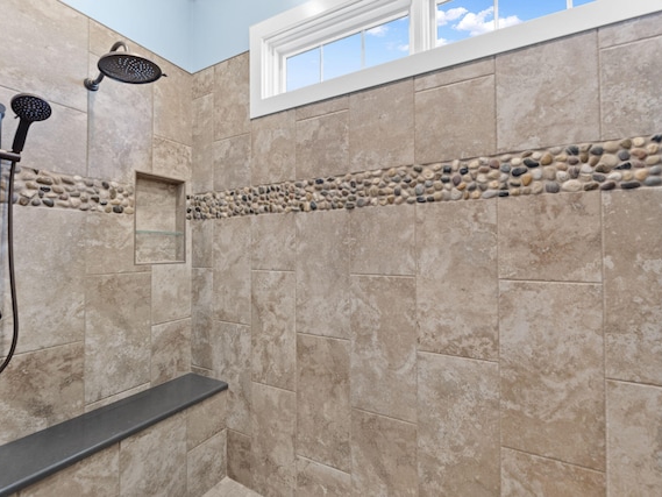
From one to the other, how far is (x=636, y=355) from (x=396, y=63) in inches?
51.2

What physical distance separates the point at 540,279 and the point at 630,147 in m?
0.47

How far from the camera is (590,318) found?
3.16ft

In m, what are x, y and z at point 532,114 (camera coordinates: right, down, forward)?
(0.68, -0.45, 1.05)

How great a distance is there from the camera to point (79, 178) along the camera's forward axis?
148 cm

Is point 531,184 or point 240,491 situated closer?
point 531,184

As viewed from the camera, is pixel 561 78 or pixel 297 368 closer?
pixel 561 78

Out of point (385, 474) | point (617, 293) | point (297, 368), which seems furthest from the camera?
point (297, 368)

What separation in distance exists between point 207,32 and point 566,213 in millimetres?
2087

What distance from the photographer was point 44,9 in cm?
136

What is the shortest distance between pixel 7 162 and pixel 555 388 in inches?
85.0

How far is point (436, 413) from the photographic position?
47.1 inches

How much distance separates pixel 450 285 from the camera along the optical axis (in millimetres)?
1176

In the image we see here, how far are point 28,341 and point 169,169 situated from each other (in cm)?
103

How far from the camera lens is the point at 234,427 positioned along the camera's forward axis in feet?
5.78

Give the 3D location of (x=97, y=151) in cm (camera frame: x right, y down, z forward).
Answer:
(-110, -46, 154)

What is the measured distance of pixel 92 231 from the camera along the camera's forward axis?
152 cm

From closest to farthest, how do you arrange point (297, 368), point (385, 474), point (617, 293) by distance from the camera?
point (617, 293) < point (385, 474) < point (297, 368)

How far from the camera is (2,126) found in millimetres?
1261

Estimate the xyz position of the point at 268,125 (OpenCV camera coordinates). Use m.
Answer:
(-0.32, -0.64, 1.65)

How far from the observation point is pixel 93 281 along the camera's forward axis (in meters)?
1.52

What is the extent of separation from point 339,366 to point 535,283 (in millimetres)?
857
